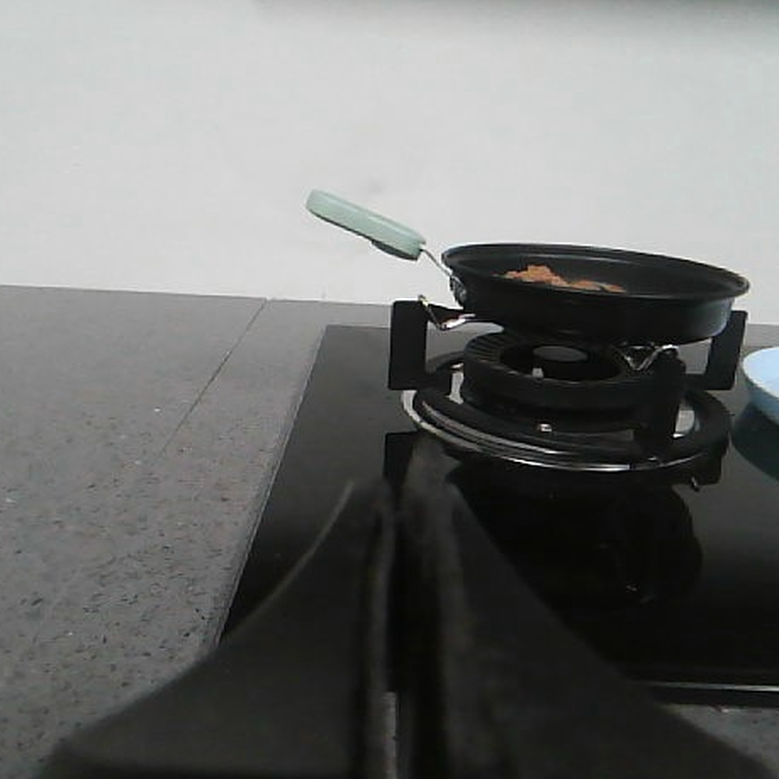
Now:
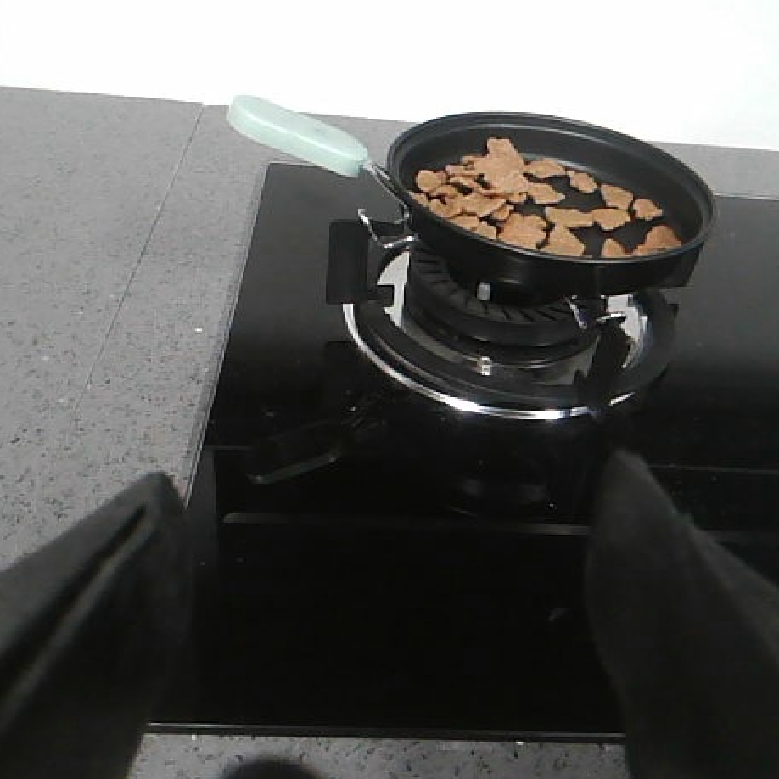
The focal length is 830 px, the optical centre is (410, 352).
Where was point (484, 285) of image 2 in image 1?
[537, 369]
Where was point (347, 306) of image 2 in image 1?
[408, 393]
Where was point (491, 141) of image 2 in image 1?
[531, 267]
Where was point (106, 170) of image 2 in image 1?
[180, 332]
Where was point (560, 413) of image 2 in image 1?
[625, 466]
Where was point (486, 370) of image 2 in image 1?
[547, 430]
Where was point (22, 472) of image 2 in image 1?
[97, 506]
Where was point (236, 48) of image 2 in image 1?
[298, 249]
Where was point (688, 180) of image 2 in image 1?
[715, 275]
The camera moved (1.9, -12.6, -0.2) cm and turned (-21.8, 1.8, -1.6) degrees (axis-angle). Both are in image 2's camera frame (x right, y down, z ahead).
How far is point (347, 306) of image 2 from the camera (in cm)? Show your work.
Match in image 1: (408, 393)
Lens distortion: small
With the camera's turn undone = (408, 393) rotated by (21.8, -1.8, 1.6) degrees = (384, 66)
Parallax in y = 66 - 306 = -240 px
Pixels from centre = 66 - 352 = -286 px
Depth = (focal length * move down - pixels from centre * move ahead) / parallax = (830 * (-12.6) - (-286) * (-0.2)) / (-240) = (-10458 - 57.2) / (-240) = -10515.2 / (-240) = 43.8 cm
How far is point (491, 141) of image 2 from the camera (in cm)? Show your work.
Match in image 1: (531, 267)
Lens distortion: small
With the camera's turn undone = (531, 267) rotated by (21.8, -1.8, 1.6) degrees = (525, -78)
Parallax in y = -78 - 141 = -219 px
Pixels from centre = -78 - 352 = -430 px
Depth = (focal length * move down - pixels from centre * move ahead) / parallax = (830 * (-12.6) - (-430) * (-0.2)) / (-219) = (-10458 - 86) / (-219) = -10544 / (-219) = 48.1 cm
